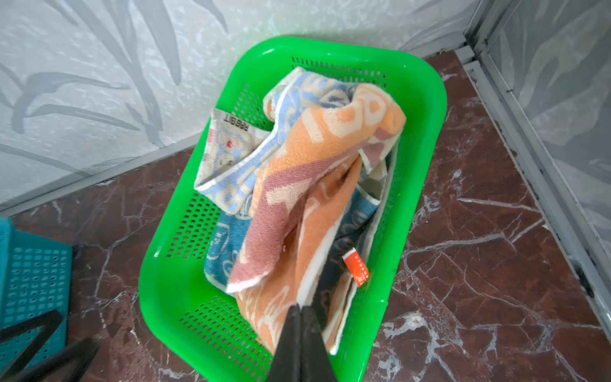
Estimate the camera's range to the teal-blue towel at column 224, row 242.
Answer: It's about 324mm away.
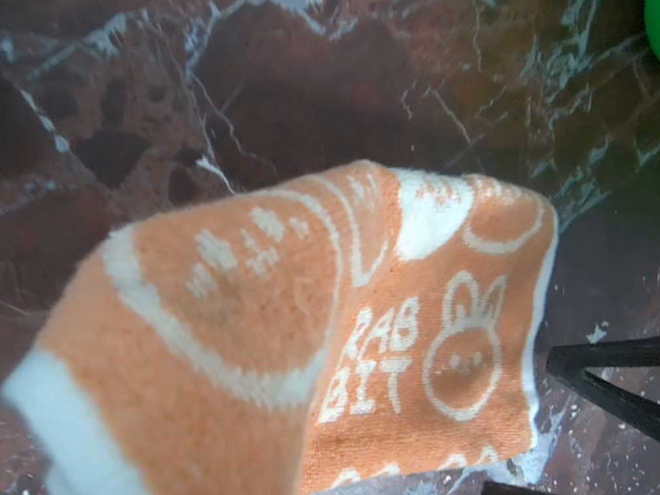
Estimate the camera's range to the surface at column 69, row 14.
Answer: It's about 172mm away.
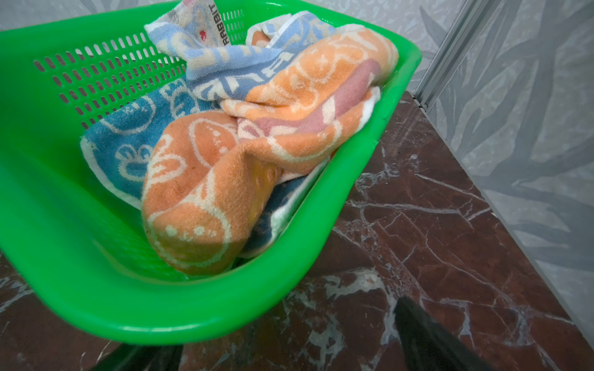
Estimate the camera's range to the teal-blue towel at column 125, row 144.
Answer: It's about 212mm away.
